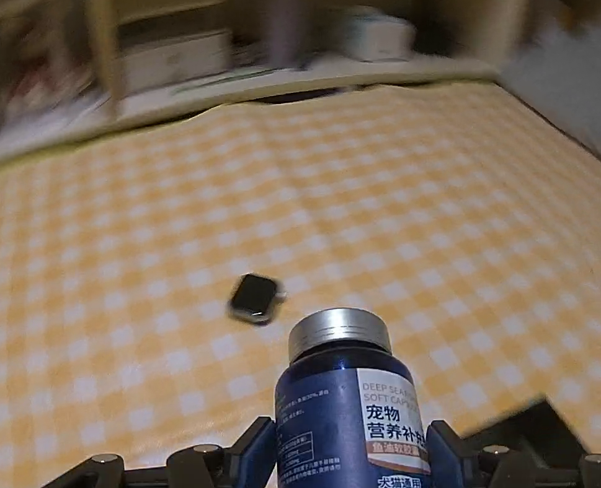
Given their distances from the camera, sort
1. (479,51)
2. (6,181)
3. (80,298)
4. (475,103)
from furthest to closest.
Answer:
(479,51)
(475,103)
(6,181)
(80,298)

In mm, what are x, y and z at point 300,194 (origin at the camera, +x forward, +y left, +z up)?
(497, 0, 54)

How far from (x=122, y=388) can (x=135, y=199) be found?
23.6 cm

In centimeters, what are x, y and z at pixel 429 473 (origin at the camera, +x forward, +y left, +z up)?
(11.7, -3.6, -6.5)

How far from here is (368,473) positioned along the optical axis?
0.109 m

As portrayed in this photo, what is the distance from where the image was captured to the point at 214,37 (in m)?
0.680

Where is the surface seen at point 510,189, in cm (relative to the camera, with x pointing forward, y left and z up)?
(52.0, -25.0, 7.3)

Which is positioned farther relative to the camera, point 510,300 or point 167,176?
point 167,176

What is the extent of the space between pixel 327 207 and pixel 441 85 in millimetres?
412

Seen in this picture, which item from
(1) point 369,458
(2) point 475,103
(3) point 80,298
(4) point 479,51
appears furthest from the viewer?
(4) point 479,51

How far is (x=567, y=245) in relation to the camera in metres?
0.449

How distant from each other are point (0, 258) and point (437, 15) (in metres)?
0.948

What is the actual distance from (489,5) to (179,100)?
60.9 centimetres

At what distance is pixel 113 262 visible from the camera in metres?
0.416

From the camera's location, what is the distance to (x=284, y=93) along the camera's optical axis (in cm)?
69.3

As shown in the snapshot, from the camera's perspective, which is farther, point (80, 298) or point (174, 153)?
point (174, 153)

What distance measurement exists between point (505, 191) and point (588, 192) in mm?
138

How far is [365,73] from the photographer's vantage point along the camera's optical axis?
725mm

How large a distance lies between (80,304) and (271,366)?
0.182 m

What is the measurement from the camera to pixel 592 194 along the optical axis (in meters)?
0.532

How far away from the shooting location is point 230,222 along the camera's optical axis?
1.514 ft

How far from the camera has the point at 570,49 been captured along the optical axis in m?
0.683
